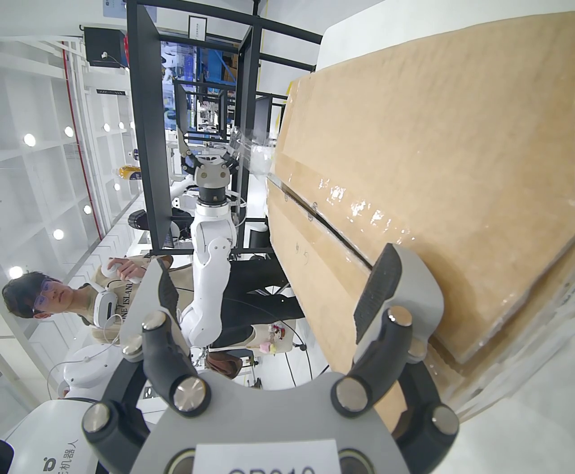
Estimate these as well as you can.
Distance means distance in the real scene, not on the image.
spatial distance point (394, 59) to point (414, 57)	16 mm.
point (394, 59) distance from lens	113 mm.
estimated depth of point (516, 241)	64 mm.
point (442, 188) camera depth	87 mm.
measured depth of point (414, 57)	100 mm.
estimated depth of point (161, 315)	78 mm.
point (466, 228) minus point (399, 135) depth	-32 mm.
